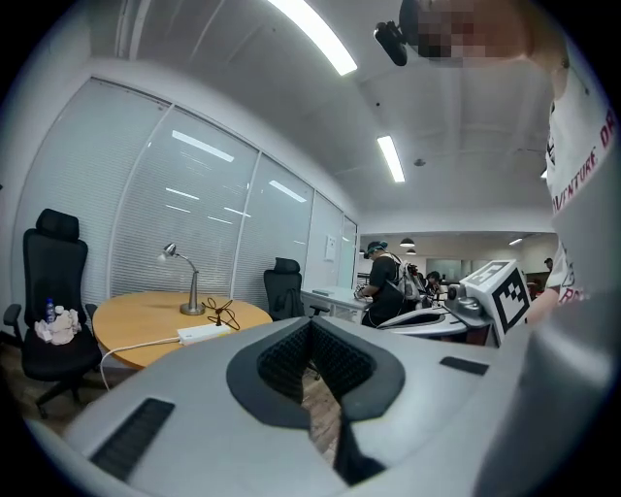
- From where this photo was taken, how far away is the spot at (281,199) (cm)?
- 186 cm
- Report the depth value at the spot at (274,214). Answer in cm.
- 177 cm
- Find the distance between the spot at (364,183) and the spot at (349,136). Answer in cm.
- 129 cm
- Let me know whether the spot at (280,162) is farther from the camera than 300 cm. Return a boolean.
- false
